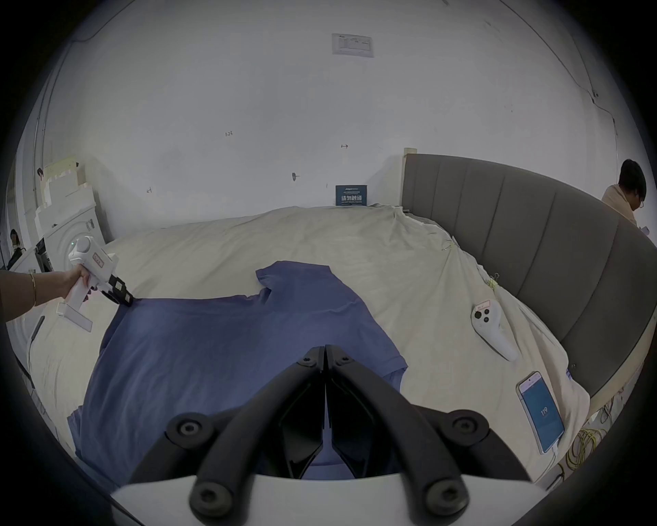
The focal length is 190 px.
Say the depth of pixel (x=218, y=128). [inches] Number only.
29.9
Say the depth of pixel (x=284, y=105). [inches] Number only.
29.9
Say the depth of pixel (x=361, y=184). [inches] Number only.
39.9
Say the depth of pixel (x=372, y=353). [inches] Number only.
10.6
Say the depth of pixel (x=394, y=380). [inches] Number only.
9.1
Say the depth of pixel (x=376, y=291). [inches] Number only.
15.5
